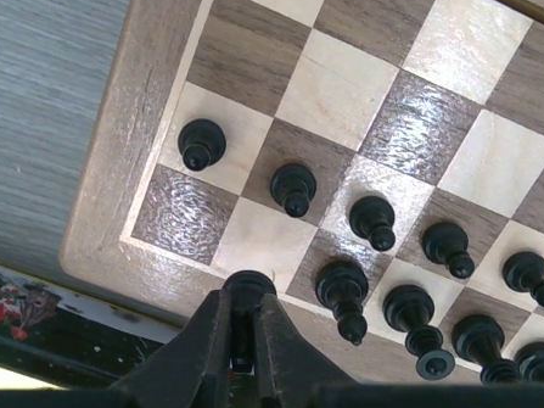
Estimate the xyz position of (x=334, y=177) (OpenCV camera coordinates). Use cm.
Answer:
(2.1, -0.9, 18.2)

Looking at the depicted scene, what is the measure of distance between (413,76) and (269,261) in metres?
0.080

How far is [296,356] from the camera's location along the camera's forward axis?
94 millimetres

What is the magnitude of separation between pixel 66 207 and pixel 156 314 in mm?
61

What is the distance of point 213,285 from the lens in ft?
0.646

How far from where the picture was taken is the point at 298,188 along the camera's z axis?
0.566ft

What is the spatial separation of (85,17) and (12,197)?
0.255ft

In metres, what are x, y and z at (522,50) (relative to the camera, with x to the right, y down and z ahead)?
(0.077, -0.047, 0.169)

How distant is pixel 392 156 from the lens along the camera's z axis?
7.10 inches

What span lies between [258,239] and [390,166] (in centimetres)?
5.2

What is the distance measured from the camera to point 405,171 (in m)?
0.182

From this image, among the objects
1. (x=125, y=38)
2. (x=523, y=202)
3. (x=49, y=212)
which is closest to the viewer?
(x=125, y=38)

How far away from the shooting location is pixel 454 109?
0.575ft

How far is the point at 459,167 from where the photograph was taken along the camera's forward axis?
0.182m

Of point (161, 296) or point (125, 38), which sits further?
point (161, 296)

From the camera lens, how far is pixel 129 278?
0.640ft

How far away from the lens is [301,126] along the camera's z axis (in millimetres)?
176

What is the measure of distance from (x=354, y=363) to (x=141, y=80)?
0.135m

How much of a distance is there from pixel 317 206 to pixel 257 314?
65 mm

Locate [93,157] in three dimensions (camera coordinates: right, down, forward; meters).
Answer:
(-0.061, -0.016, 0.178)

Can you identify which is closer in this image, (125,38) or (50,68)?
(125,38)

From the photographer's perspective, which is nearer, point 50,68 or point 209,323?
point 209,323

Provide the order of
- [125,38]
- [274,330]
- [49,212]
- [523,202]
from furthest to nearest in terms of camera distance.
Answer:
[49,212] → [523,202] → [125,38] → [274,330]
